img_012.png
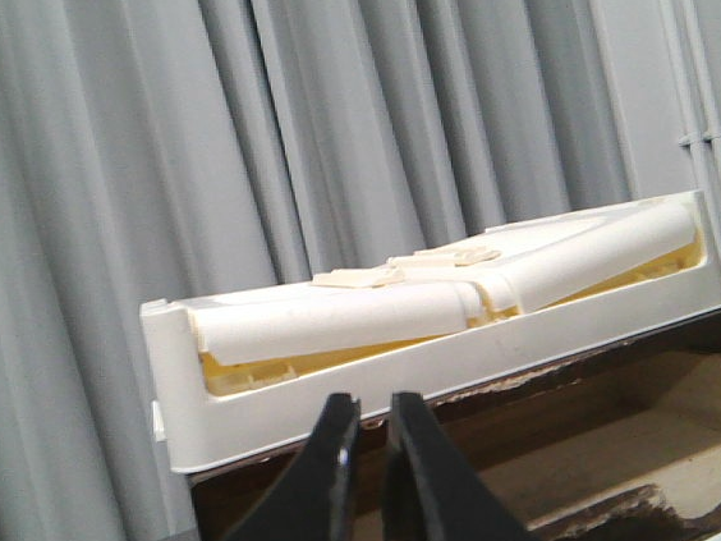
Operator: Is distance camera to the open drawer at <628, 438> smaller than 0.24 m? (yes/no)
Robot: no
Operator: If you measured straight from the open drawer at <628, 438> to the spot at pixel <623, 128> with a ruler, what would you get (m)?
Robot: Approximately 0.764 m.
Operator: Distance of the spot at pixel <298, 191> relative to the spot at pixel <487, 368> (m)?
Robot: 0.558 m
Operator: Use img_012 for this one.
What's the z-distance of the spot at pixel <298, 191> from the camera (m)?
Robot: Its depth is about 0.835 m.
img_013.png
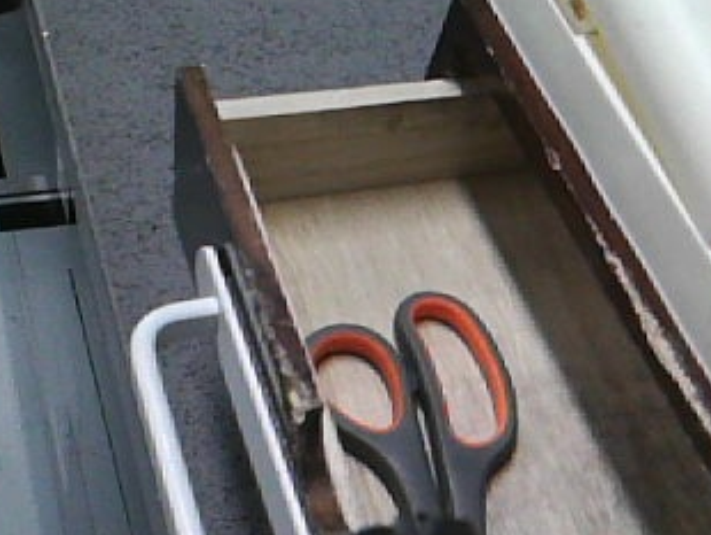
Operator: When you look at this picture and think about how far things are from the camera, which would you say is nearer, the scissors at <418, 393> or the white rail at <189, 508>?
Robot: Should be the white rail.
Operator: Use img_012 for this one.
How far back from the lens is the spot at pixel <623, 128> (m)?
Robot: I'd say 1.040 m.
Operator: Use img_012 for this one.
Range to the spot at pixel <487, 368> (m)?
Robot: I'd say 0.321 m.
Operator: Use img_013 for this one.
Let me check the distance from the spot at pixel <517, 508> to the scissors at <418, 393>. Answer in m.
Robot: About 0.051 m.
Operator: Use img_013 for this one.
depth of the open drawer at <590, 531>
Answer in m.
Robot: Maybe 0.368 m.
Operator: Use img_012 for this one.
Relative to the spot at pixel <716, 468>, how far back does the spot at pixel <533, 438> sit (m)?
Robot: Around 0.092 m deeper.
